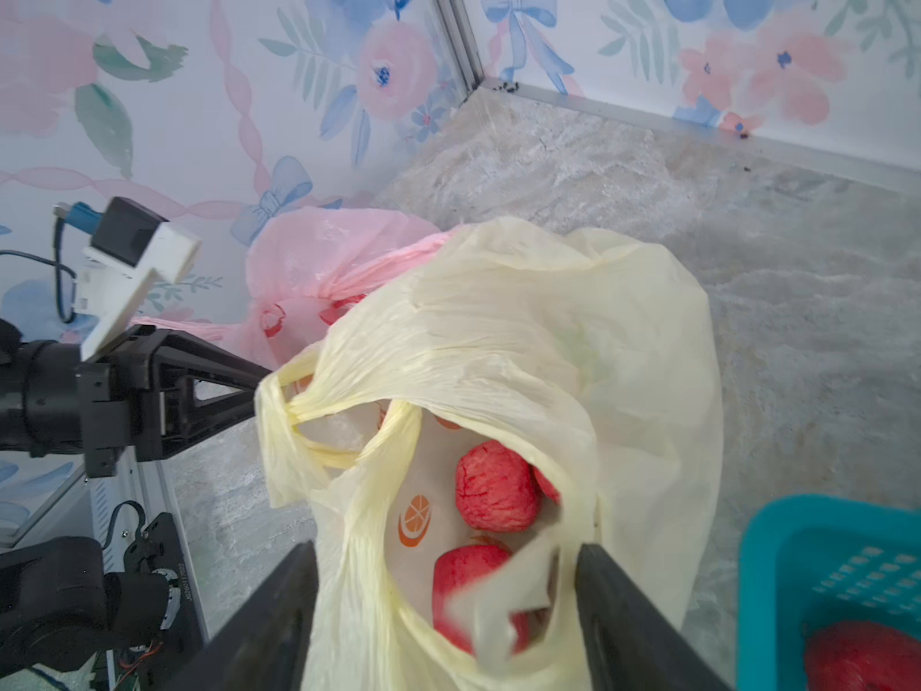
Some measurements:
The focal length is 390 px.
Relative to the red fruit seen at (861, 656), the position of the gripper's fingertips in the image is higher.
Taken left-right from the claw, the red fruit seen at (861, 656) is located 199 millimetres right.
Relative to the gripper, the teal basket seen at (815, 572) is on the right.
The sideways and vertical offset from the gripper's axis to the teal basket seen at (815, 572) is 198 millimetres right and 112 millimetres down.
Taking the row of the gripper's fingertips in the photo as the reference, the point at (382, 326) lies above it.
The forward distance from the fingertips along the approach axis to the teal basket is 78 millimetres.
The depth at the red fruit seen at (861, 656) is 190 millimetres.
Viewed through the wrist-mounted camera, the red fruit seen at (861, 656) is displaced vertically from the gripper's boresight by 124 millimetres down.
